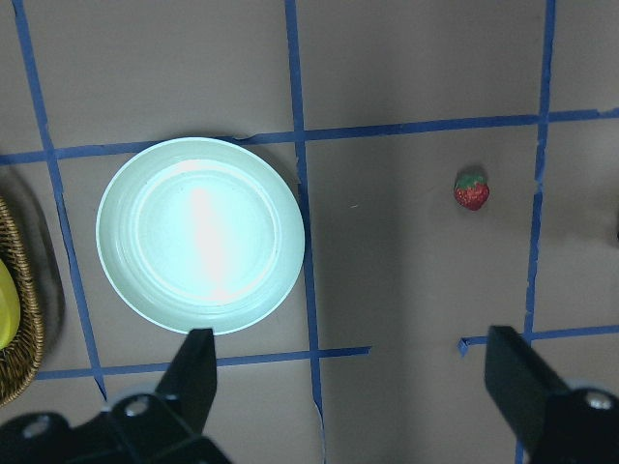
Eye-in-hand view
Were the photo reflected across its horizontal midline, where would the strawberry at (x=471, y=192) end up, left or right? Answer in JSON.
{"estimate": "right"}
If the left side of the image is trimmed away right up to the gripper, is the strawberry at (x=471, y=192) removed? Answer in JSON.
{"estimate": "no"}
